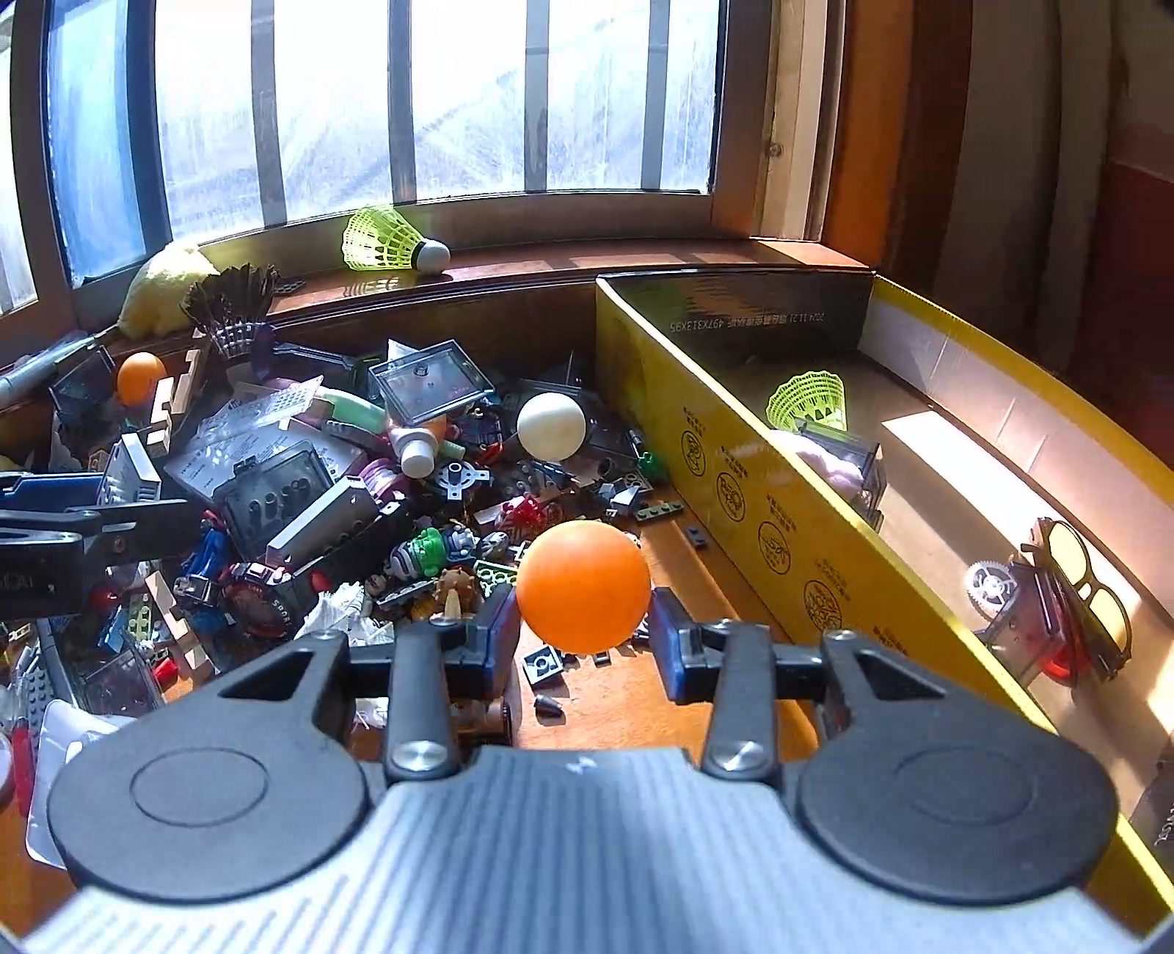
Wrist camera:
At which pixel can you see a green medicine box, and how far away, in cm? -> not in this picture
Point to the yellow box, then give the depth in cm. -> (742, 470), 26 centimetres
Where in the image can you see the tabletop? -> (624, 698)
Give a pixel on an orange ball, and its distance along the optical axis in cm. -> (584, 585), 13 centimetres
